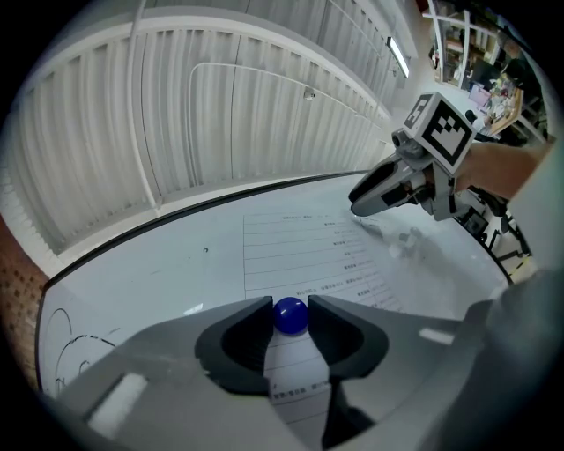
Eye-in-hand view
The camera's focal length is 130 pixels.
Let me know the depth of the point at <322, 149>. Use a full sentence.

In camera coordinates, the point at <322, 149> has a depth of 176 cm.

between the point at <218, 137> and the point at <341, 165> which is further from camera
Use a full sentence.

Between the point at <218, 137> and the point at <341, 165>, the more distant from the lens is the point at <341, 165>.

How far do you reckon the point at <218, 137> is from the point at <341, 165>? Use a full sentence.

The distance from the point at <218, 137> to the point at <341, 165> is 216 cm.

